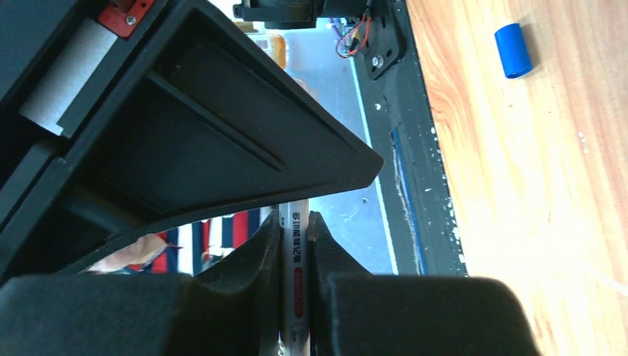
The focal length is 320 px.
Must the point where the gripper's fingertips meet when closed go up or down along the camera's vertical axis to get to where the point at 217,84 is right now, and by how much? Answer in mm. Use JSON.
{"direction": "up", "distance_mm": 46}

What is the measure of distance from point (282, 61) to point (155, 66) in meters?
0.674

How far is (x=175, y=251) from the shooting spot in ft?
3.344

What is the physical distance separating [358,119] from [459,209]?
20.2 centimetres

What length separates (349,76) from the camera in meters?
0.444

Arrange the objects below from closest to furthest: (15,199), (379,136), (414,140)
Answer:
(15,199)
(414,140)
(379,136)

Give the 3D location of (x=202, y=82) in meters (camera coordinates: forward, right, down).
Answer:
(0.092, -0.032, -0.027)

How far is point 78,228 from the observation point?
0.288 feet

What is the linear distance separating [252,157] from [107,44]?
47 millimetres

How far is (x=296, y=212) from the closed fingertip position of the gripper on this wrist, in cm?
3.2

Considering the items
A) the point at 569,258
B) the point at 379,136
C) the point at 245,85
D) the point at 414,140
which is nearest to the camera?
the point at 245,85

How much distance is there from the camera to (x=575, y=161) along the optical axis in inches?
7.29

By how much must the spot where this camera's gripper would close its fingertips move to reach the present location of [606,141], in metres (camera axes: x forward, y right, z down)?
(0.020, 0.165, -0.038)

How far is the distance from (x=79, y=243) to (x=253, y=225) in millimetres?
983

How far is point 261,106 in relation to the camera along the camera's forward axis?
9.8 centimetres

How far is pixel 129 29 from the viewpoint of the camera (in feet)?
0.256

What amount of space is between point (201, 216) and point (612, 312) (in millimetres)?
229

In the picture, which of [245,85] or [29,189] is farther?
[245,85]

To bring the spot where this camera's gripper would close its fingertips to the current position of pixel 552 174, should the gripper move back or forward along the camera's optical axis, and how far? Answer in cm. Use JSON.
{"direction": "forward", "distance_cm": 5.0}

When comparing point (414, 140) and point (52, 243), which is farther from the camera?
point (414, 140)

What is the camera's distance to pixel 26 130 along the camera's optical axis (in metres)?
0.081

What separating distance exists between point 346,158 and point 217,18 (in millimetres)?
57

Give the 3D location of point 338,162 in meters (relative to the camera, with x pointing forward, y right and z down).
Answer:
(0.108, 0.009, -0.005)

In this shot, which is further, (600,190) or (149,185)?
(600,190)

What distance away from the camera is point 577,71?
0.585 ft

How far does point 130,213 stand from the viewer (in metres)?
0.086

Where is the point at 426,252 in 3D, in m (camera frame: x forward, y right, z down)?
(0.336, 0.123, 0.081)
